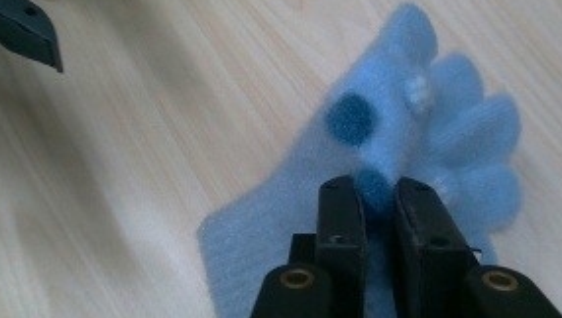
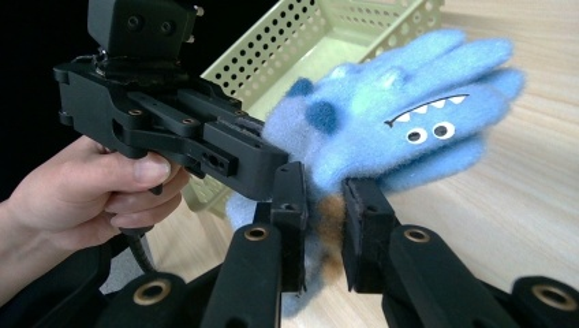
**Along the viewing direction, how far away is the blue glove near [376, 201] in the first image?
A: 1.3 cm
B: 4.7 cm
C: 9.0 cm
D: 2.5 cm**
C

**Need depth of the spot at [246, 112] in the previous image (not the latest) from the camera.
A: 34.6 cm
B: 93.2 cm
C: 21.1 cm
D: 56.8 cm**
C

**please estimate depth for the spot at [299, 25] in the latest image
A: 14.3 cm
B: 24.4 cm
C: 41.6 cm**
C

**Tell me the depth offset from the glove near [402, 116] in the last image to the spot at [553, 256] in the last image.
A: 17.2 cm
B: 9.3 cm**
B

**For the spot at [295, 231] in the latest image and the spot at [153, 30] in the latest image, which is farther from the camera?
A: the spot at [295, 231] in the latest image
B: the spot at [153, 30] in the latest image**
B

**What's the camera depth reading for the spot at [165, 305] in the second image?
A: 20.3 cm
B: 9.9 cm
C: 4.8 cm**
C

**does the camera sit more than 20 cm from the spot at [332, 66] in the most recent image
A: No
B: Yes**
B

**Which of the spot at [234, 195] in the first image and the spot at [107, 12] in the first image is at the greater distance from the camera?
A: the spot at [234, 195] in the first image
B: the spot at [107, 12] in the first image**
B

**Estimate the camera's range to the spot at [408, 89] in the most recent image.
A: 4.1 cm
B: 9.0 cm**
B

